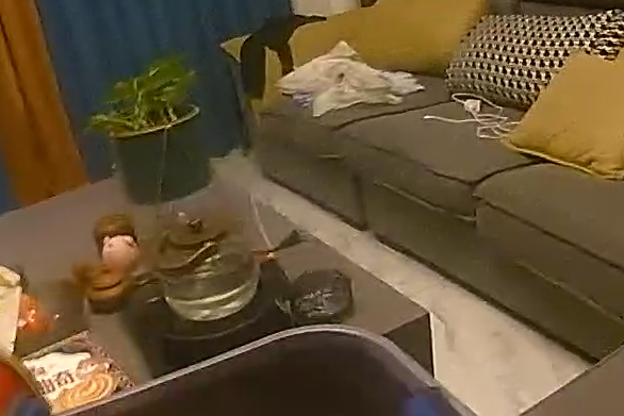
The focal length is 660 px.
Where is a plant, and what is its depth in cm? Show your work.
Position in the image: (152, 101)
Edges: (95, 130), (195, 77)
Apparent size = √((195 − 95)² + (130 − 77)²) = 113 px
True size ≈ 23.3 cm
Depth = focal length × true size ÷ apparent size = 660 × 23.3 ÷ 113 = 136.1 cm
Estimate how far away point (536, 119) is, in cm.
147.2
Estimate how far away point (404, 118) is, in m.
1.906
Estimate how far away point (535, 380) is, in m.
1.304
